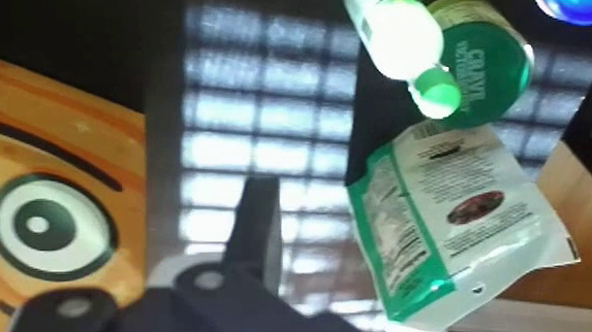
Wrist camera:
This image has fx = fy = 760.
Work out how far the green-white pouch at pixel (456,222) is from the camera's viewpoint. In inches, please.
20.9
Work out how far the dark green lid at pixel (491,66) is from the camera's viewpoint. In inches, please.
21.4
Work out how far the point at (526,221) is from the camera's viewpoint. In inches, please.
19.9
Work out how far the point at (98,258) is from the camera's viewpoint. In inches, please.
18.5
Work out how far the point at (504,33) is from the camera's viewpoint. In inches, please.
20.9
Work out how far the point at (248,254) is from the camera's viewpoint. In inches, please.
5.0
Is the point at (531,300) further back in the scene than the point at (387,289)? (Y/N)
Y
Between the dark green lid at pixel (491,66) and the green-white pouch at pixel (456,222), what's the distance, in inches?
4.6
